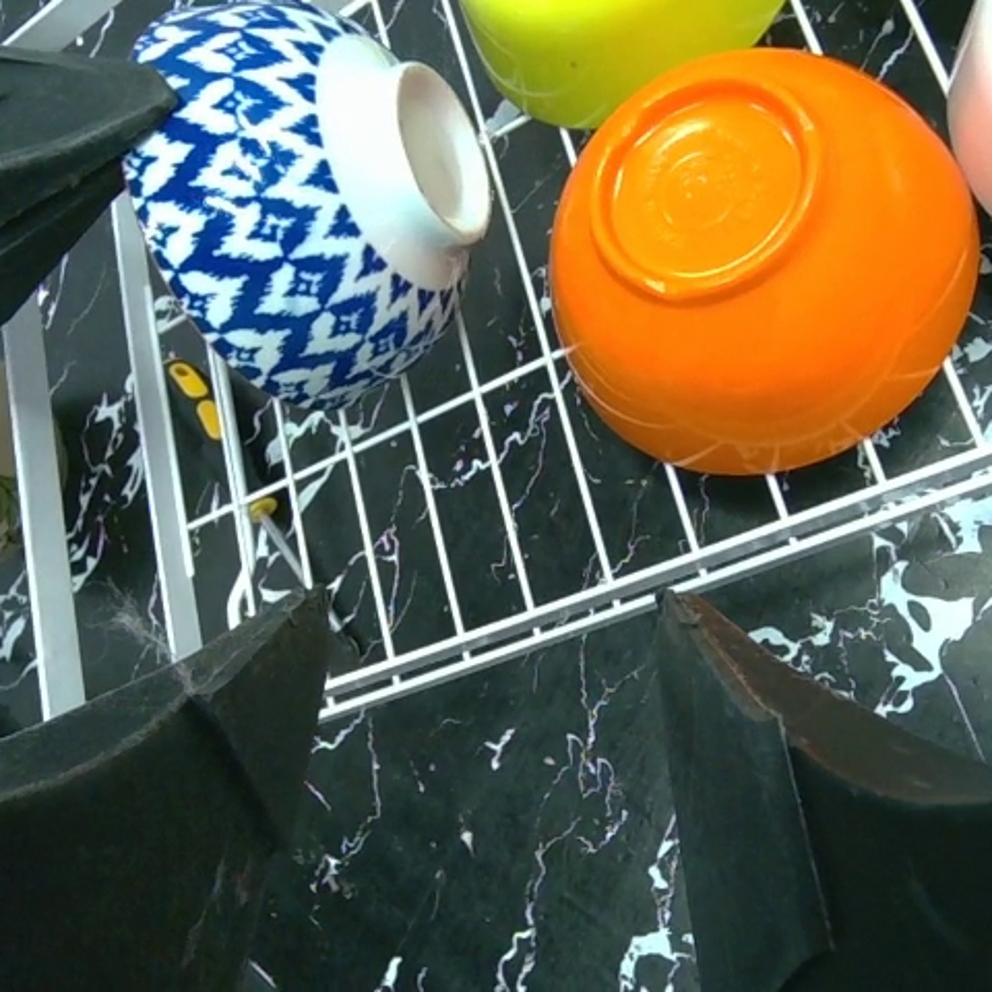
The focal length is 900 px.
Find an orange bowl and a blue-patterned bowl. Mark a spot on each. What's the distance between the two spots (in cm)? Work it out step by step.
Orange bowl: at (765, 242), depth ≈ 19.8 cm
Blue-patterned bowl: at (308, 176), depth ≈ 21.0 cm
Offset in the image plane ≈ 10.6 cm
Depth offset = 21.0 - 19.8 = 1.2 cm
Total distance = sqrt(offset in the image plane^2 + depth offset^2) = sqrt(10.6^2 + 1.2^2) = 10.7 cm
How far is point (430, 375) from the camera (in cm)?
35.4
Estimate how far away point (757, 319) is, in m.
0.204
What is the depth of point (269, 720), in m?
0.115
